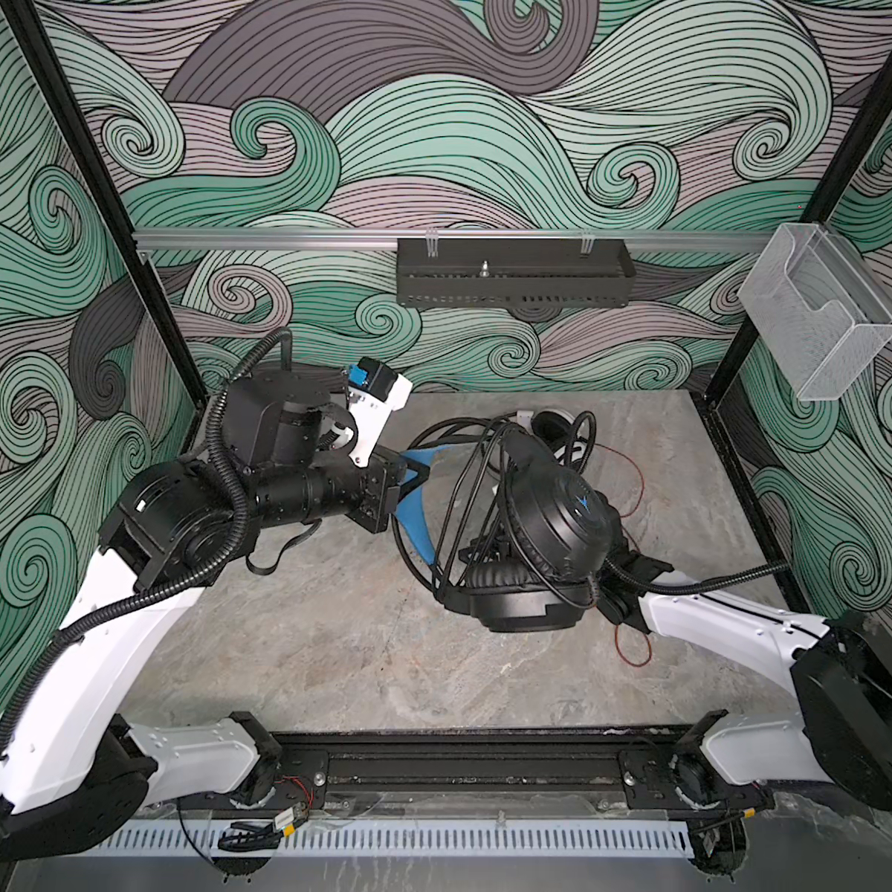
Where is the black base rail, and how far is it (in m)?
(655, 760), 0.763 m
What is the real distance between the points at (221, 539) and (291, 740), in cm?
59.0
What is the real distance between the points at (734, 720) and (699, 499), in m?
0.516
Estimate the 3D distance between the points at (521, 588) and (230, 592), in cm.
69.1
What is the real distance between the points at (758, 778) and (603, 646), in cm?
30.5
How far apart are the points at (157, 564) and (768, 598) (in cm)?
97.6
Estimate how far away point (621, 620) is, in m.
0.635
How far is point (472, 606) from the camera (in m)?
0.441
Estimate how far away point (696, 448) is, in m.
1.162
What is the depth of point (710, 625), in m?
0.538
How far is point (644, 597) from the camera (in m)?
0.605
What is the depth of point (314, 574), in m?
0.960
